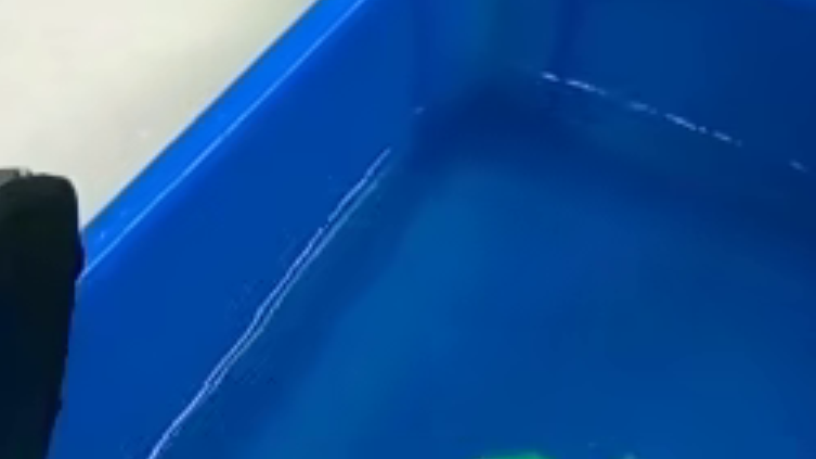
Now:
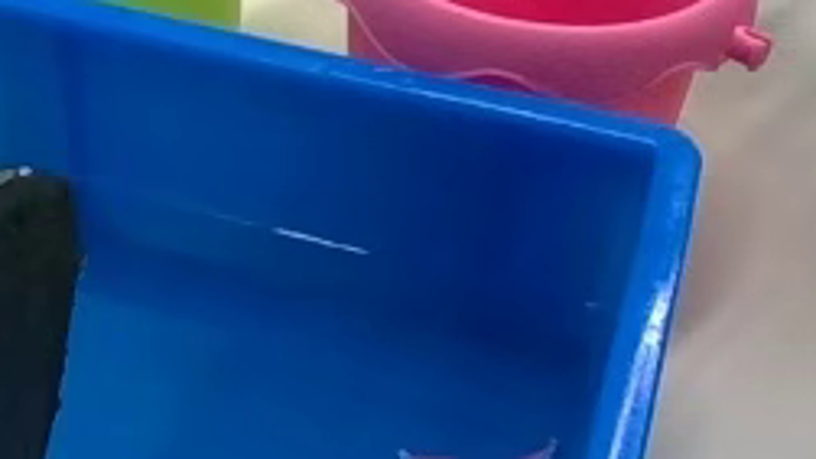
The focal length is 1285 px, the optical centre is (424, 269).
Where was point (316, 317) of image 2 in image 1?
[783, 251]
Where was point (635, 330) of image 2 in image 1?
out of view
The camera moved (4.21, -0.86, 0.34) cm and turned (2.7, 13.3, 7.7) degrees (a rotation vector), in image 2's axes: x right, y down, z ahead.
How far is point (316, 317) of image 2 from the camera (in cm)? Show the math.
Match in image 1: (783, 251)
Lens distortion: small
Without the rotation = (783, 251) rotated by (-2.7, -13.3, -7.7) degrees = (475, 285)
Shift in x = 475 − 316 = 159 px
Pixels from centre = 475 − 424 = 51 px
Depth = (focal length × move right − pixels from centre × move ahead) ÷ shift = (1285 × 4.21 − 51 × 0.34) ÷ 159 = (5409.85 − 17.34) ÷ 159 = 5392.51 ÷ 159 = 33.9 cm
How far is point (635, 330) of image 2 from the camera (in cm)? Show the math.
Match in image 1: out of view, so can't triangulate
Depth ≈ 24.7 cm
